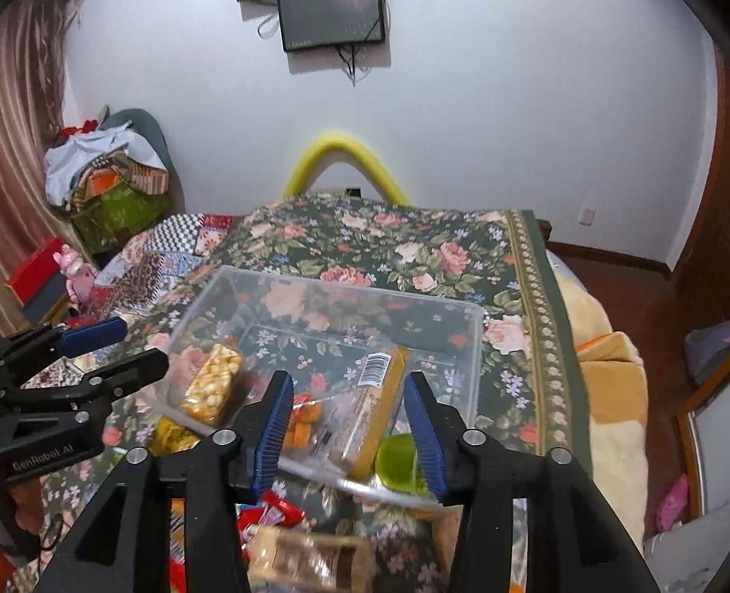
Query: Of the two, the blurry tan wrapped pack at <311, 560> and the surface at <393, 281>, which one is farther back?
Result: The surface at <393, 281>.
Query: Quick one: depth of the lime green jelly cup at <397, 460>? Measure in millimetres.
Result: 188 mm.
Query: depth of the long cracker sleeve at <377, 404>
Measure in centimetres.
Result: 21.7 cm.
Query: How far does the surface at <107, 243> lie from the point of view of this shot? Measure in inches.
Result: 42.2 in.
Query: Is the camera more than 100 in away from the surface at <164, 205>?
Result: No.
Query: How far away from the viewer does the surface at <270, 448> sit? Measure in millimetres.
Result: 77 mm.
